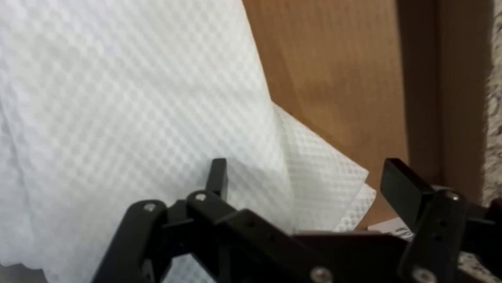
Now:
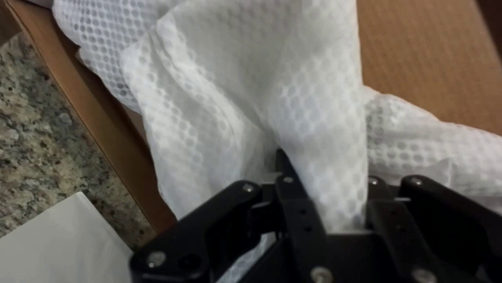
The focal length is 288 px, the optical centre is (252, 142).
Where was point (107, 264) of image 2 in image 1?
out of view
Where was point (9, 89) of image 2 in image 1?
out of view
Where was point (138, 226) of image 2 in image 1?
out of view
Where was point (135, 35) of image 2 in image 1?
out of view
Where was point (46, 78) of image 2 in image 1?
out of view
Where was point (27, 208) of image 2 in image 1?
out of view
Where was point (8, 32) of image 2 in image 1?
out of view
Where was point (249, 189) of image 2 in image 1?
on the gripper
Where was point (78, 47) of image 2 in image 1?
out of view
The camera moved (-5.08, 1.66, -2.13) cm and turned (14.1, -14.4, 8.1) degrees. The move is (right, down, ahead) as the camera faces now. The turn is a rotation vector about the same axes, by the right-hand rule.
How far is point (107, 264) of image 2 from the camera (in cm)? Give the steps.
Match in image 1: out of view, so can't triangulate
Depth ≈ 25.5 cm
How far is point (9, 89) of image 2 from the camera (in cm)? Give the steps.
Match in image 1: out of view, so can't triangulate
Depth ≈ 26.1 cm
